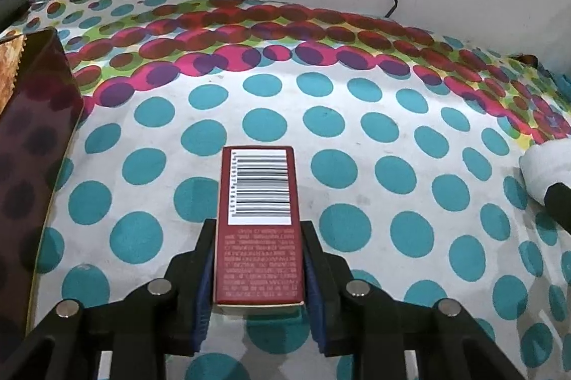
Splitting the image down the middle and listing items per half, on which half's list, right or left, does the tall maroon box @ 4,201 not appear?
right
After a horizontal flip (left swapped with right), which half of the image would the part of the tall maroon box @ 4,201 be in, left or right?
right
